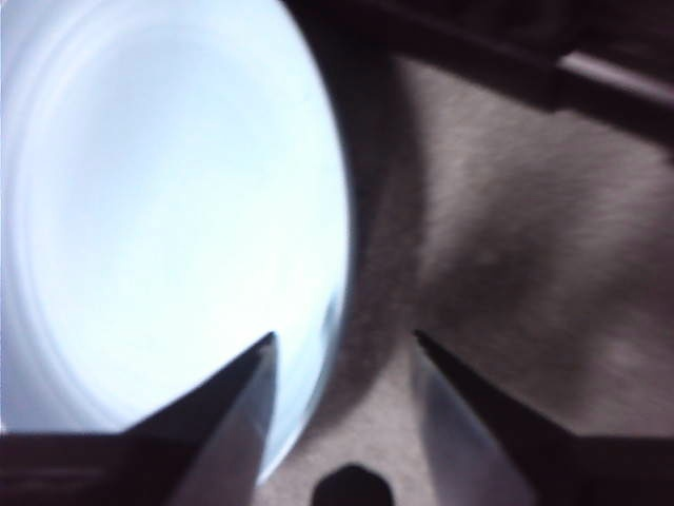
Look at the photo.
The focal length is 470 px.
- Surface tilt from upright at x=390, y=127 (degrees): 90
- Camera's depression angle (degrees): 61
